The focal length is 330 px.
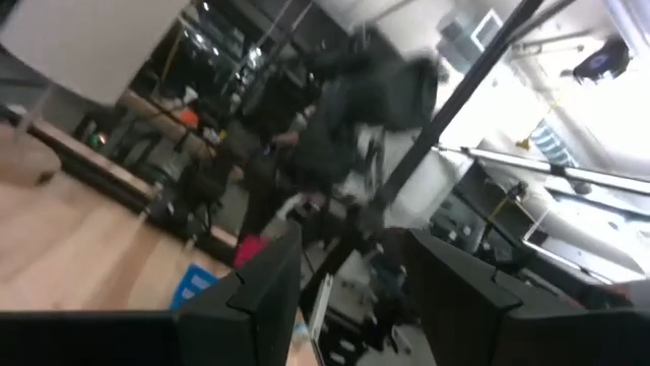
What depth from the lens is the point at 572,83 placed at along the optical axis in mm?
2592

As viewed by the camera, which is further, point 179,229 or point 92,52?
point 179,229

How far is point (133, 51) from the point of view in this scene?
51.6cm

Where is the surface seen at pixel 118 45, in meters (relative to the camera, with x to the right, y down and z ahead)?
(-0.315, -0.213, 0.492)

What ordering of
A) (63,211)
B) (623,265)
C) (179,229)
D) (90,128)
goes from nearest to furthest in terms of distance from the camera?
(63,211) → (179,229) → (90,128) → (623,265)

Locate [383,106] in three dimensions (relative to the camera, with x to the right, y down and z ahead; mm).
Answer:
(49, -70, 287)

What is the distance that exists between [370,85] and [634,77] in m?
2.811

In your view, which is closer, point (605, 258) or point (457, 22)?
point (457, 22)

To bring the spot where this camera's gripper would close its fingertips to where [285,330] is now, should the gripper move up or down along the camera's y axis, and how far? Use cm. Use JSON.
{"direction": "down", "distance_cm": 1.7}

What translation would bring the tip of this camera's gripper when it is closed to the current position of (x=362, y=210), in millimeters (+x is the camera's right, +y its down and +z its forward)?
(26, 6, 232)

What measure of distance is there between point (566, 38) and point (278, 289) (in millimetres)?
3114

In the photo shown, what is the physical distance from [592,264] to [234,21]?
5164 millimetres

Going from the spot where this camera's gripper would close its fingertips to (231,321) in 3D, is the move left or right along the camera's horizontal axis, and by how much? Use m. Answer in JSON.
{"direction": "left", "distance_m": 0.024}

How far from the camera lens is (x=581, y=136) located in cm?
299.2

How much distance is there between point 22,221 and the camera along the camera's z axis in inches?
17.51

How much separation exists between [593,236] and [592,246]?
0.419ft

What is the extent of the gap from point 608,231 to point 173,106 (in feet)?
14.274

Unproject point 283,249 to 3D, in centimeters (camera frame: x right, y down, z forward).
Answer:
(-1.1, 1.7, 8.8)

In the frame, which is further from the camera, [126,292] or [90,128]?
[90,128]

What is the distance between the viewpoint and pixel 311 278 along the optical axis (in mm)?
847

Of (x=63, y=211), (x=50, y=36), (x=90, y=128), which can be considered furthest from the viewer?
(x=90, y=128)

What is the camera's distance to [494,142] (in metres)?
3.583

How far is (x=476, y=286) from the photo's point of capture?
2.63 inches

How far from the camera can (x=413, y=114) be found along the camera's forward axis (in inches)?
11.74

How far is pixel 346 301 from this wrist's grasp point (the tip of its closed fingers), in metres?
4.228

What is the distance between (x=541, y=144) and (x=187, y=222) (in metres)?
3.373

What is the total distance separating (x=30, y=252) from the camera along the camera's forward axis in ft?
1.333
